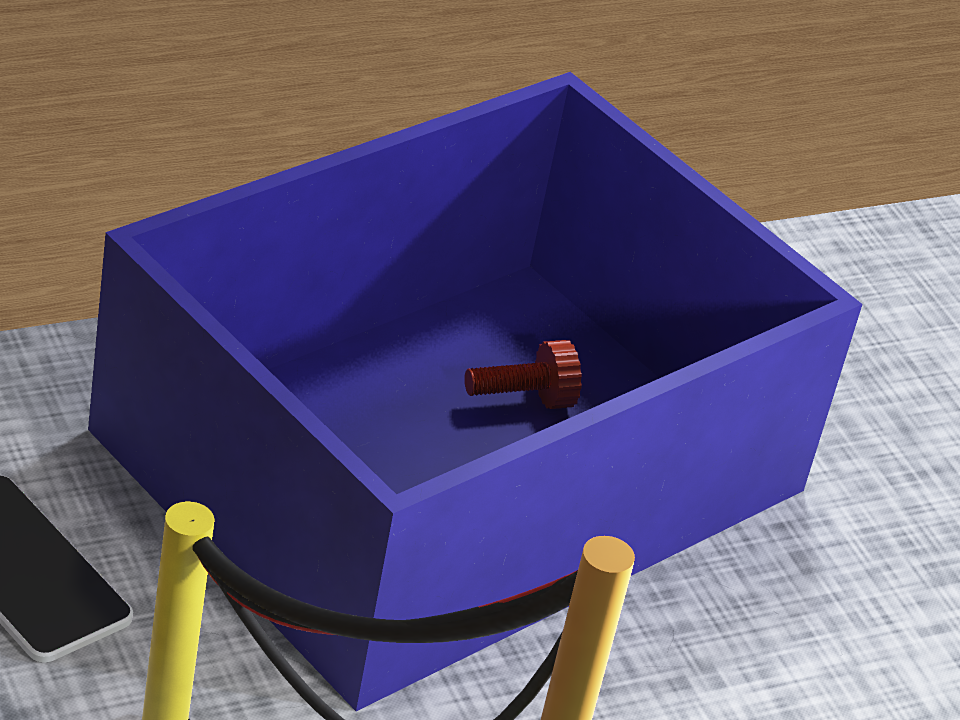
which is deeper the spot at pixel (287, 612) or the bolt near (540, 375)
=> the bolt near (540, 375)
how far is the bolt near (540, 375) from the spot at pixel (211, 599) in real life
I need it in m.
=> 0.31m
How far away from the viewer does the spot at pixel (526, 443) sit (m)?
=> 1.67m
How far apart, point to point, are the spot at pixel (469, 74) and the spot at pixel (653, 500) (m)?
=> 1.76m
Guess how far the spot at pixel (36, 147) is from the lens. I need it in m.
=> 3.24m
